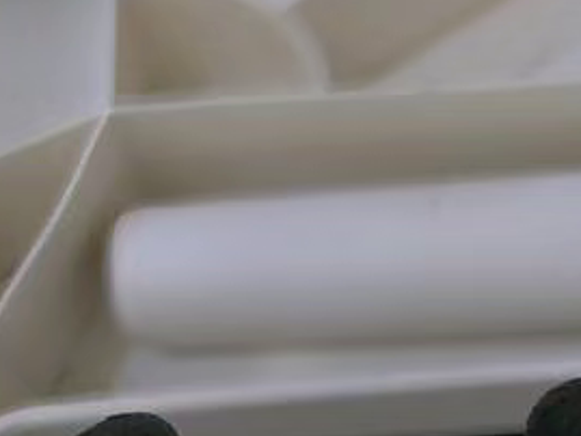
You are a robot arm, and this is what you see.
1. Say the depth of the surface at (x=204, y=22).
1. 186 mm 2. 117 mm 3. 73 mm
1
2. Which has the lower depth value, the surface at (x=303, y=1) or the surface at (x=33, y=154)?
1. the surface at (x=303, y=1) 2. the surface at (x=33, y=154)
2
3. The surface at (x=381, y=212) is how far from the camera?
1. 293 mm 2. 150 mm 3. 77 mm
2
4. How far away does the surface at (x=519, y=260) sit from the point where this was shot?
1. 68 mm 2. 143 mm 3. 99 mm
2
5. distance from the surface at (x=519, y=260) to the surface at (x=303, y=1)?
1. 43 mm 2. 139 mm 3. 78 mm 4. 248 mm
3
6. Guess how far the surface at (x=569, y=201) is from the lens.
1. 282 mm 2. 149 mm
2
